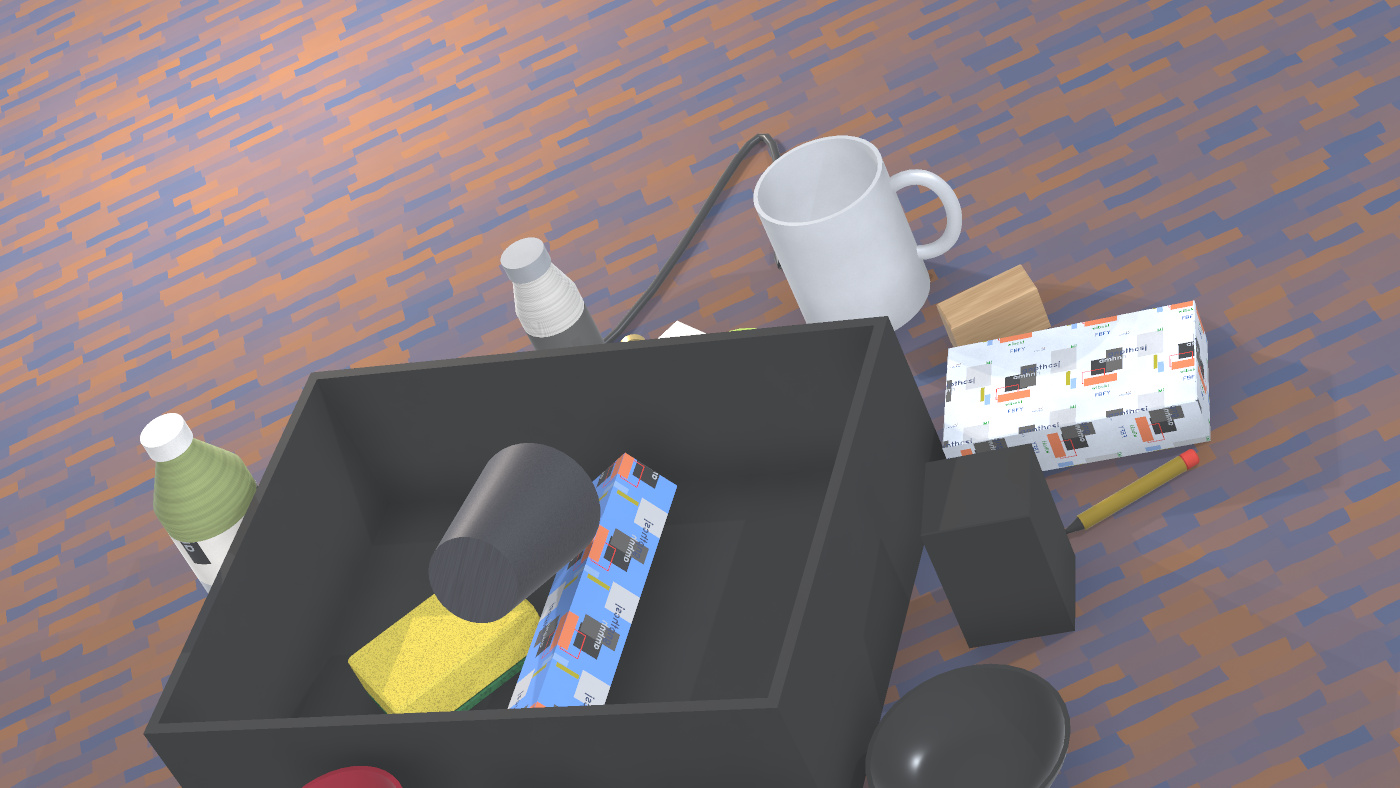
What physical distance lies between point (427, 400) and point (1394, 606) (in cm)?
63.2

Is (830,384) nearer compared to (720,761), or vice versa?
(720,761)

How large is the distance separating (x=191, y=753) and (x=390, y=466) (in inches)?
11.80

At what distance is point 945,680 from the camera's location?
1.653 metres

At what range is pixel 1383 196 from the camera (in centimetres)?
185.9

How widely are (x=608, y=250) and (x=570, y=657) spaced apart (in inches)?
17.80

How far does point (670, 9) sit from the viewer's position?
2308 millimetres

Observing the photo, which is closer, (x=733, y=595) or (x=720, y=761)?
(x=720, y=761)

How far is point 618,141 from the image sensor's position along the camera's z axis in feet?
7.221

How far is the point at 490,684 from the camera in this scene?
71.19 inches

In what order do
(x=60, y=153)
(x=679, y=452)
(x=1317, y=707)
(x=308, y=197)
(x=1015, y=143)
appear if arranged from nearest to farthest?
(x=1317, y=707) → (x=679, y=452) → (x=1015, y=143) → (x=308, y=197) → (x=60, y=153)

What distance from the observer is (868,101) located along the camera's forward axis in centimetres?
212.7

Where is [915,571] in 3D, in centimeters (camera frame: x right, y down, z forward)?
(12.8, 10.6, 176.0)

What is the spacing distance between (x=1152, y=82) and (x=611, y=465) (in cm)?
48.2

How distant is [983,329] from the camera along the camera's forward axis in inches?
73.41

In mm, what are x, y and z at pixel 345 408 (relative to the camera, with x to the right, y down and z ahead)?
(-231, 9, 1921)

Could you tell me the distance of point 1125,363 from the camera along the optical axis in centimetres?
177.8
